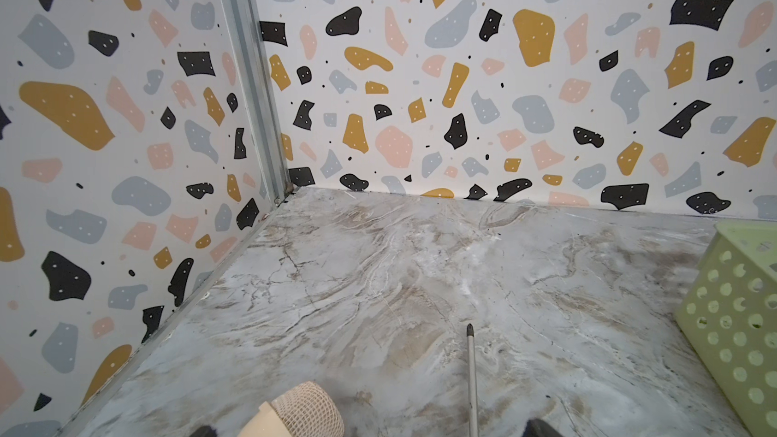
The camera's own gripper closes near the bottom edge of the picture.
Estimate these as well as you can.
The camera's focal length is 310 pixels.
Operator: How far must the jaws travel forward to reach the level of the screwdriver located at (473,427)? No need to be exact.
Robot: The forward distance from the fingertips along the gripper's pointing direction to the screwdriver located at (473,427) is 0.07 metres.
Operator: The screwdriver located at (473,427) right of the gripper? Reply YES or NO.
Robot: YES.
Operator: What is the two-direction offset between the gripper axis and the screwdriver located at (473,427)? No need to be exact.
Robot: The sideways and vertical offset from the gripper's axis to the screwdriver located at (473,427) is 0.07 metres to the right and 0.10 metres down.
